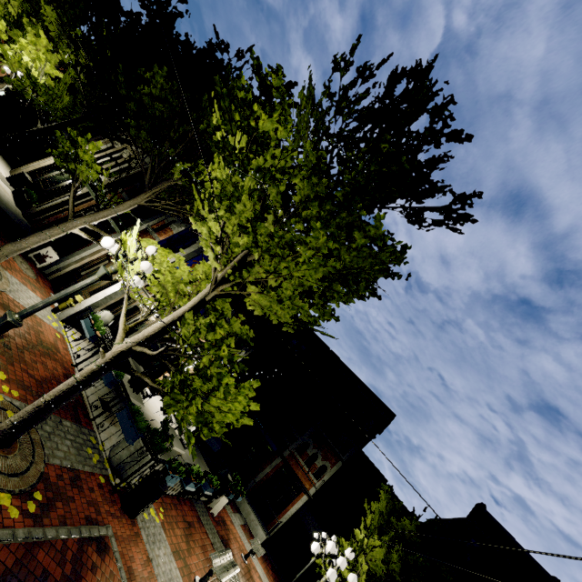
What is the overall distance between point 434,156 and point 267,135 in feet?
11.0

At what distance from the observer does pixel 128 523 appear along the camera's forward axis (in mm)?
6617

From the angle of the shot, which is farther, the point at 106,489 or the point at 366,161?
the point at 106,489

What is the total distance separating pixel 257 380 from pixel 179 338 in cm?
176

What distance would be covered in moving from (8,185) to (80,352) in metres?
10.9

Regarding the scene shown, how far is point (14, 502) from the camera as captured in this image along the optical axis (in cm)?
432

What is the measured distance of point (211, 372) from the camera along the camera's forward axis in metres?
3.88

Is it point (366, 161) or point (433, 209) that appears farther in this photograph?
point (366, 161)

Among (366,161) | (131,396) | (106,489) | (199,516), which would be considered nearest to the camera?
(366,161)

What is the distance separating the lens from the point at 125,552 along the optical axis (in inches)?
233

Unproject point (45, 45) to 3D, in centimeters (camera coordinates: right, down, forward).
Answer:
(-1194, -1194, 1412)

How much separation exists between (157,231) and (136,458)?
30.3 feet

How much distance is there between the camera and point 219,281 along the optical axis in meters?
5.51

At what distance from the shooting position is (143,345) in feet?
17.0

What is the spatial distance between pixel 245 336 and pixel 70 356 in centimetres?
637

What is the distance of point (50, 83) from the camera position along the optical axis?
1512 cm

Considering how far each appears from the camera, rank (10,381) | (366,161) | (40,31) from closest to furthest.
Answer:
(366,161) < (10,381) < (40,31)

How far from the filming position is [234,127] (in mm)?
4586

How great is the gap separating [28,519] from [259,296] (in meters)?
4.81

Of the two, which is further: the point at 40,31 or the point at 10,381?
the point at 40,31

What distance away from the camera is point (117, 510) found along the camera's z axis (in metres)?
6.53

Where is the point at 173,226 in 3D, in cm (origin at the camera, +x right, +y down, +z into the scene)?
(-523, -285, 1291)

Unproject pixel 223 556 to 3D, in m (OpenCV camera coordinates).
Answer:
(-2.06, 8.10, 8.86)
